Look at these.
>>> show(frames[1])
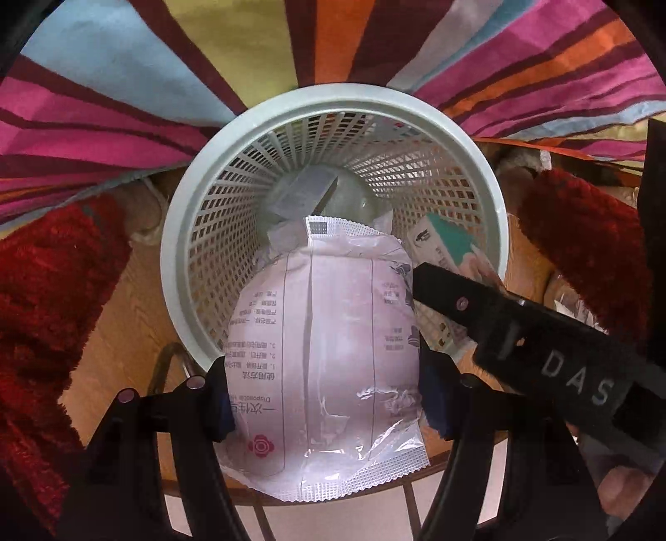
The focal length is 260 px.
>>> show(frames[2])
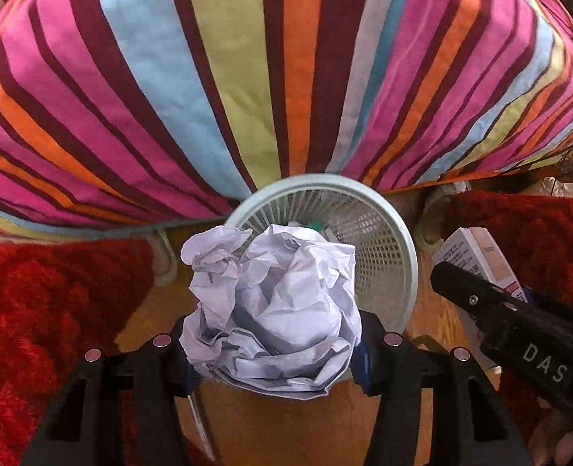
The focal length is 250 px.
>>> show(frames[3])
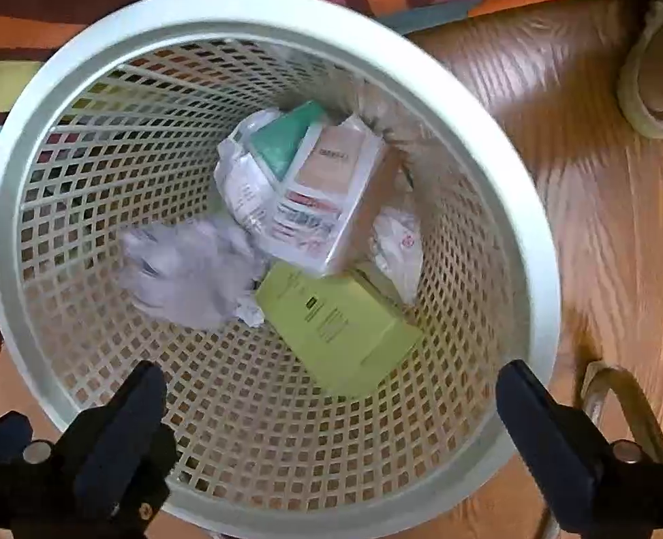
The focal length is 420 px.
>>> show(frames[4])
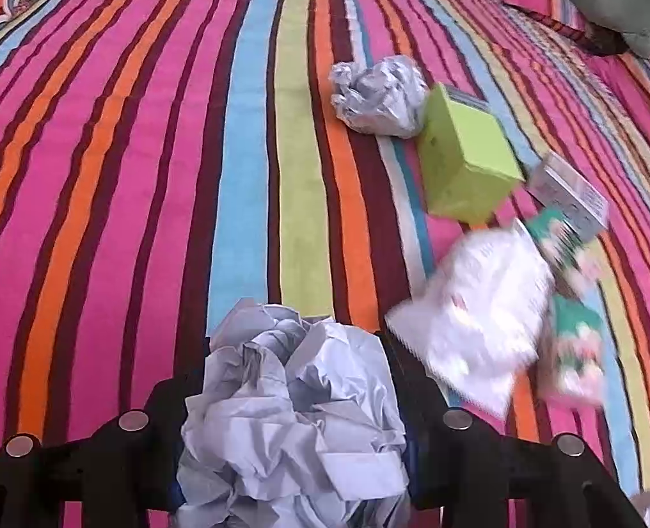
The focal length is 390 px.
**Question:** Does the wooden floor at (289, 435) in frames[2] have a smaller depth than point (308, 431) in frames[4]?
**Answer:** no

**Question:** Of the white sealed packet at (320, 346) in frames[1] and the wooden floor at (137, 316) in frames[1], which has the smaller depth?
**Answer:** the white sealed packet

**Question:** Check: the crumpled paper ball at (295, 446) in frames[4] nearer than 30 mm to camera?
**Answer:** no

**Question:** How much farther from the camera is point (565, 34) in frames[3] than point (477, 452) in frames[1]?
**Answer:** 225 mm

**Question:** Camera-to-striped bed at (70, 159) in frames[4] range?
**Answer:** 217 mm

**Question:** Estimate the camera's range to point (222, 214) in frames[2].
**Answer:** 331 mm

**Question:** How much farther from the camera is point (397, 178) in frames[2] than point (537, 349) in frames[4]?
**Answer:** 88 mm

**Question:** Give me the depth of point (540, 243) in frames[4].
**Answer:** 252 mm

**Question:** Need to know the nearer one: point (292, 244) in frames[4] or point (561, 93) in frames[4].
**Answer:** point (292, 244) in frames[4]

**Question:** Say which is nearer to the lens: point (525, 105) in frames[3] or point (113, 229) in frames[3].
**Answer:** point (113, 229) in frames[3]

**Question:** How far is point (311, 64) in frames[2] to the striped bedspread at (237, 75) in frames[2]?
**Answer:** 40 mm

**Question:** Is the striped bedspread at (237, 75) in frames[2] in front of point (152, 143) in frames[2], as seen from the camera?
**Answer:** yes

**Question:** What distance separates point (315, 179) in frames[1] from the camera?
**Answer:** 301 mm

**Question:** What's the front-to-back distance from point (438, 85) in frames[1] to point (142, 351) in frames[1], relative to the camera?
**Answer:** 297 mm

